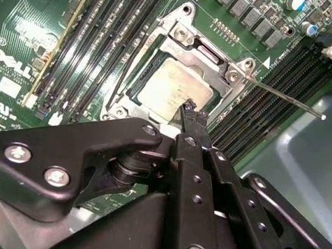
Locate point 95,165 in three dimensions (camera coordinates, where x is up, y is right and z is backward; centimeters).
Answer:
(-1.4, -2.4, -9.5)

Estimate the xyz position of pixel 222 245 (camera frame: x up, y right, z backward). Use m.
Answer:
(-0.036, 0.017, -0.080)

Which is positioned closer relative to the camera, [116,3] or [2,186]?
[2,186]

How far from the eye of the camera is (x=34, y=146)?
2.99 inches

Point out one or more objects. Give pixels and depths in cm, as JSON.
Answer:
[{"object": "cpu", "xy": [172, 89], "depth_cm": 19.1}]

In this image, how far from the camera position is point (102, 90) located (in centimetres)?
19.6

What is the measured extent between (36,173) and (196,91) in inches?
5.51

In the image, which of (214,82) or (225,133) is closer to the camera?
(214,82)

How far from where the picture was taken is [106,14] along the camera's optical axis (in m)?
0.17

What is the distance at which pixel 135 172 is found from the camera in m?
0.11

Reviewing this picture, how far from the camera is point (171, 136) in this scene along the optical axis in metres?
0.13

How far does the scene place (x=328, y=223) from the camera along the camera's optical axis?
0.503 ft

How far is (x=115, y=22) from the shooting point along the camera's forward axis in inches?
6.84

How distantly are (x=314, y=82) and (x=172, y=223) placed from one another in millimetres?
173

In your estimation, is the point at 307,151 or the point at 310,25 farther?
the point at 307,151

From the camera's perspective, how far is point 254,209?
0.302ft

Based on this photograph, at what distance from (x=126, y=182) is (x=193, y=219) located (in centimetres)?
4.3

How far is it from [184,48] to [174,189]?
117 millimetres
